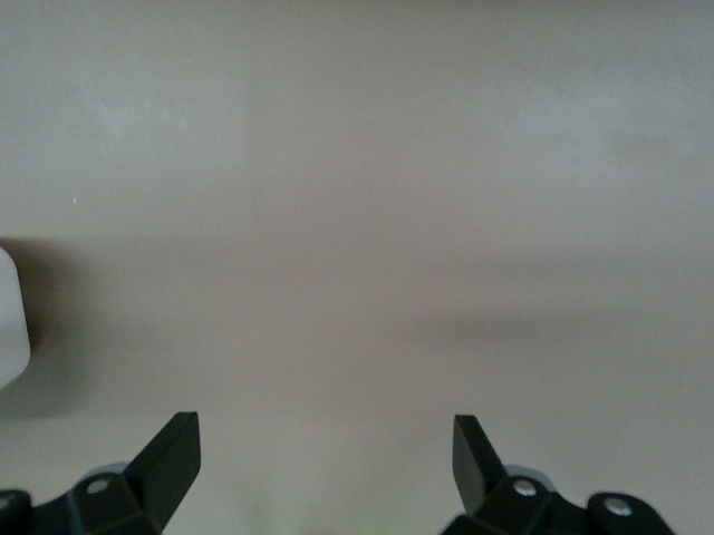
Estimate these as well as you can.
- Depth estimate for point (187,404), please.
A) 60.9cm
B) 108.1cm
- A
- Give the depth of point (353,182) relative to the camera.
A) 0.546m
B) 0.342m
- A
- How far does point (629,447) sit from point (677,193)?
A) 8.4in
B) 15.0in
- B
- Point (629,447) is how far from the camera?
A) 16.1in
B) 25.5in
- B
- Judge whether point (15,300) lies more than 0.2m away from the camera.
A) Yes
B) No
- A
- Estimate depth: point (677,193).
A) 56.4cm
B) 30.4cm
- A
